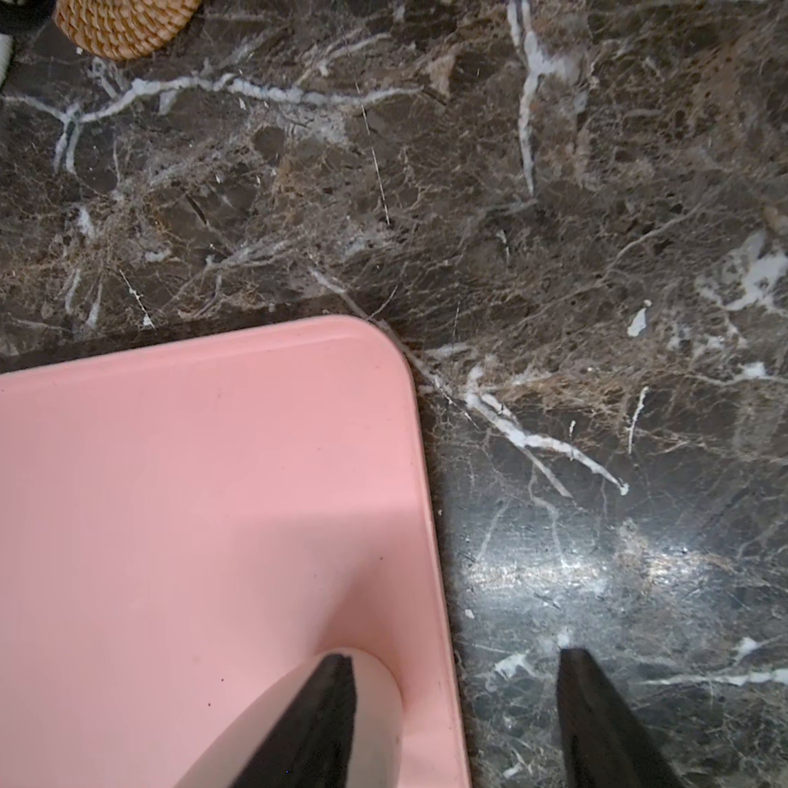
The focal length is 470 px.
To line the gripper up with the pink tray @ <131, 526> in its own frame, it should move 18.0 centimetres left and 8.4 centimetres down.
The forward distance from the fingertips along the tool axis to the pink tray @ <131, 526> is 14.7 centimetres.
